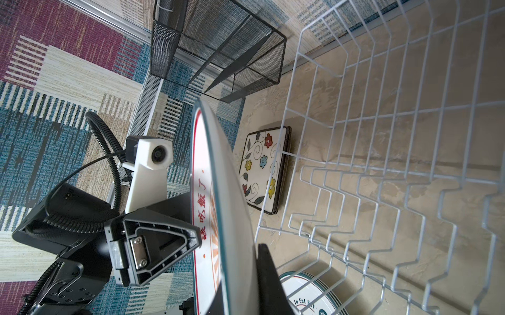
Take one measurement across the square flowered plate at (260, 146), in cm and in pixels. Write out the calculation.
Actual span ~ 21.3 cm
Edge pixels: (255, 208), (269, 129)
Span in the image = sqrt((269 - 255)**2 + (208 - 129)**2) = 80 px
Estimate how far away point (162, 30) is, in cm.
34.6
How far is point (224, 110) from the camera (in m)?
0.84
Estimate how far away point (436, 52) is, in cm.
26.5
